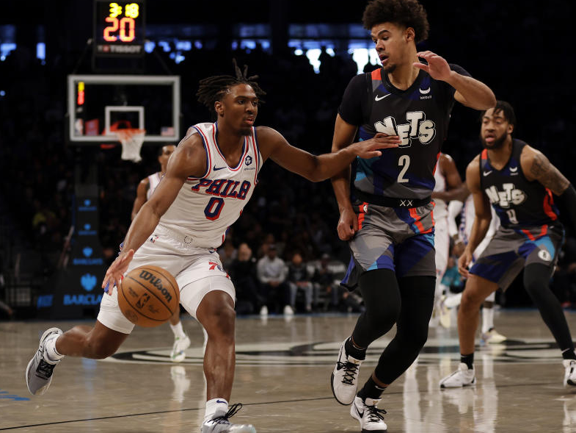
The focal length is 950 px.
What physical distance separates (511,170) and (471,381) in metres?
1.56

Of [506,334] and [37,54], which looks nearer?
[506,334]

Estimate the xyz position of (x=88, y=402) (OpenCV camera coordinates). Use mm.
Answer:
(-1298, 1207, 6126)

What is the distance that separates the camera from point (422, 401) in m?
6.14

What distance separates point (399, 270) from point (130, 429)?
5.57 ft

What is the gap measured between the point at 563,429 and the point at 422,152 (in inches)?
64.7

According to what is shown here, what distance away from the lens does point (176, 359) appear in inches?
336

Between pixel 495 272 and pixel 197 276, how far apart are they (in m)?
2.72

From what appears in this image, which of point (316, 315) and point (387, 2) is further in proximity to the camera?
point (316, 315)

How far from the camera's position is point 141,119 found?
13.8m

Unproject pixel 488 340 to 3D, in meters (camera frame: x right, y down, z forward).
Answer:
(2.16, 1.33, 10.20)

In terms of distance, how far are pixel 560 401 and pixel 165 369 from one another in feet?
11.1

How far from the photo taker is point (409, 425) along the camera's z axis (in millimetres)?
5224

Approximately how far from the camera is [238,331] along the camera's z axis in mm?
11983

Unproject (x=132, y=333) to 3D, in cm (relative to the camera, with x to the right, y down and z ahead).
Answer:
(-192, 144, 1161)

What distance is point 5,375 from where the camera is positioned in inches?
297

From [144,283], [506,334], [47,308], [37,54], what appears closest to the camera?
[144,283]

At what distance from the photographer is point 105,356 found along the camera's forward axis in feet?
17.5

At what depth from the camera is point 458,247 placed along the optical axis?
32.0 feet

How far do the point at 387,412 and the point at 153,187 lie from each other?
4360 mm

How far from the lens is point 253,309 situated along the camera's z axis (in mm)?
16014

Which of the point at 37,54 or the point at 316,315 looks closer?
the point at 316,315

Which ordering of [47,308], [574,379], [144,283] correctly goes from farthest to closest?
1. [47,308]
2. [574,379]
3. [144,283]
